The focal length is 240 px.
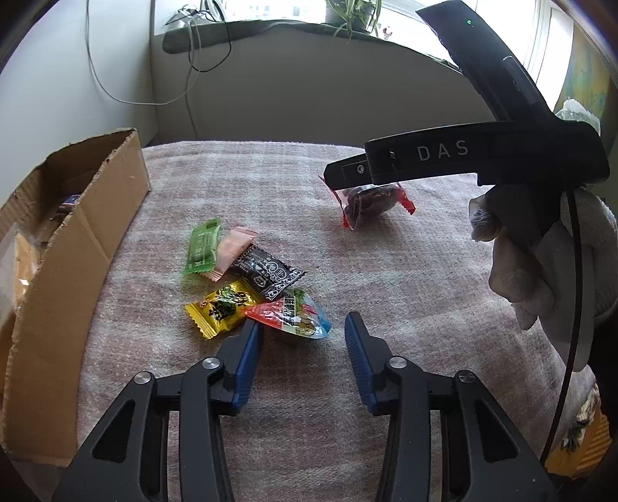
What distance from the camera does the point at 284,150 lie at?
0.255 meters

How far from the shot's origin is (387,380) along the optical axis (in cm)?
7.2

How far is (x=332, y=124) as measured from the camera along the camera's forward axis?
609 mm

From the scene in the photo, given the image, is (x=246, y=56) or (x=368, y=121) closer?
(x=246, y=56)

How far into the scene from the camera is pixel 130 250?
0.481ft

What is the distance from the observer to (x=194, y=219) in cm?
17.4

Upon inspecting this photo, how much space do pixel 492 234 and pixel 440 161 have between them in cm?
7.0

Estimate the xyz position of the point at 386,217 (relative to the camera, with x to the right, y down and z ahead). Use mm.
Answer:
(73, -35, 203)

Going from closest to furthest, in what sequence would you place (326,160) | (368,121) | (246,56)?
(326,160) → (246,56) → (368,121)

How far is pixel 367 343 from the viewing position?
0.091 m

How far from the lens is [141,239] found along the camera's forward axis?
0.153 meters

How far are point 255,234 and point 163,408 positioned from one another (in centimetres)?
12.4

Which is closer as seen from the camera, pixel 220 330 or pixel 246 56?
pixel 220 330

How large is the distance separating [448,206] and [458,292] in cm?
12.1

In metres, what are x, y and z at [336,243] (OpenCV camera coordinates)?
(0.024, -0.010, 0.176)

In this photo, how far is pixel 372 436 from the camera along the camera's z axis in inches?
3.69

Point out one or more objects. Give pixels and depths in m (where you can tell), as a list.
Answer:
- black printed wrapper (269, 272): 0.138 m
- pink checked blanket (386, 278): 0.161 m
- pale pink wrapper (234, 251): 0.151 m
- green wrapper (202, 247): 0.148 m
- open cardboard box (77, 247)
- yellow wrapper (220, 309): 0.123 m

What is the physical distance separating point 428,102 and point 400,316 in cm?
74.0
